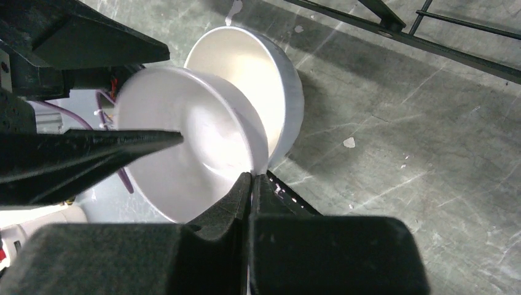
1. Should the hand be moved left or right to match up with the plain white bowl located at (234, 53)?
left
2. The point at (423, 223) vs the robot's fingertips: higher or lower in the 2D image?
lower
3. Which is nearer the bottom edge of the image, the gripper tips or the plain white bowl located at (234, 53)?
the gripper tips
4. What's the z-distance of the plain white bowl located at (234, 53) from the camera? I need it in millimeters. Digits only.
227
